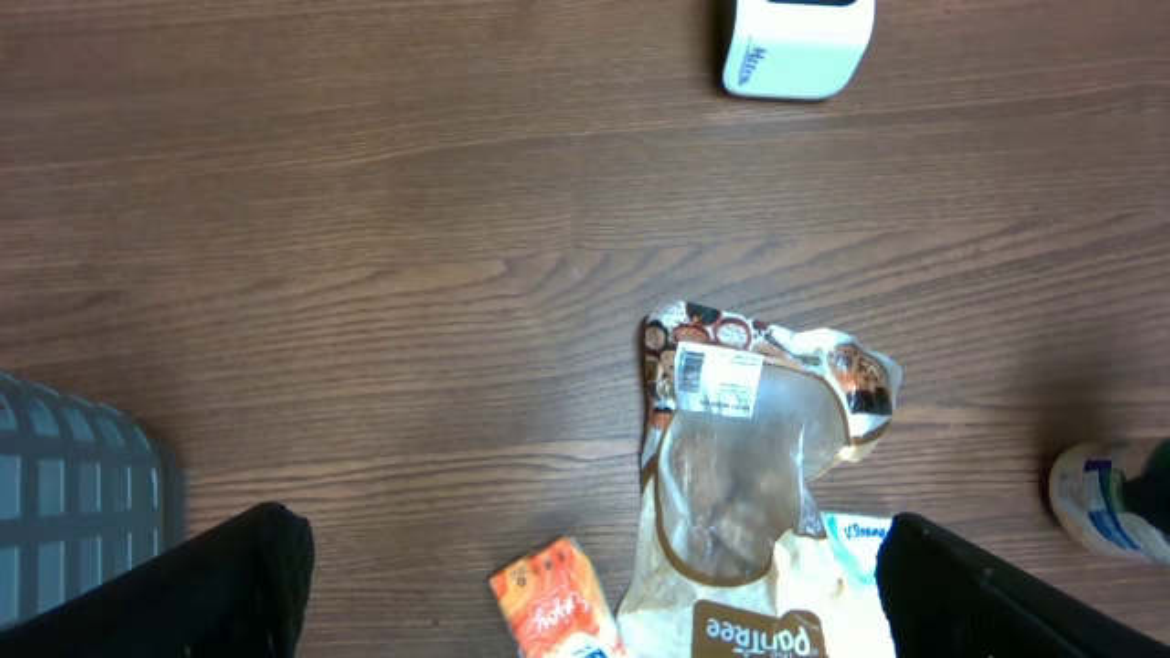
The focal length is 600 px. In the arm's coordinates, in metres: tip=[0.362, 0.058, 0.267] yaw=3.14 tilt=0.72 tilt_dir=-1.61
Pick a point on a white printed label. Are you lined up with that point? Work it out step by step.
White printed label: at (717, 371)
Where the gripper would land if lowered vertically: (571, 504)
Gap right in the picture ≈ 0.079 m
Gap up in the picture ≈ 0.071 m
Picture right, in the arm's axes = (cos(yaw), sin(yaw)) = (cos(3.14), sin(3.14)) = (-1.000, 0.002)
Picture up, in the arm's axes = (-sin(yaw), cos(yaw)) = (-0.002, -1.000)
Move = gap right × picture right + gap up × picture up = 0.079 × (-1.000, 0.002) + 0.071 × (-0.002, -1.000) = (-0.079, -0.071) m
Goal = tip + move = (0.362, 0.058) + (-0.079, -0.071) = (0.283, -0.013) m
Length of the move = √((-0.079)² + (-0.071)²) = 0.106 m
Lined up (within 0.02 m)? 0.106 ≥ 0.02, so no
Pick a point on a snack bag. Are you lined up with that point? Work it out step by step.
Snack bag: at (770, 410)
Where the gripper would land if lowered vertically: (571, 504)
Gap right in the picture ≈ 0.104 m
Gap up in the picture ≈ 0.049 m
Picture right, in the arm's axes = (cos(yaw), sin(yaw)) = (cos(3.14), sin(3.14)) = (-1.000, 0.002)
Picture up, in the arm's axes = (-sin(yaw), cos(yaw)) = (-0.002, -1.000)
Move = gap right × picture right + gap up × picture up = 0.104 × (-1.000, 0.002) + 0.049 × (-0.002, -1.000) = (-0.104, -0.049) m
Goal = tip + move = (0.362, 0.058) + (-0.104, -0.049) = (0.258, 0.009) m
Length of the move = √((-0.104)² + (-0.049)²) = 0.115 m
Lined up (within 0.02 m)? 0.115 ≥ 0.02, so no
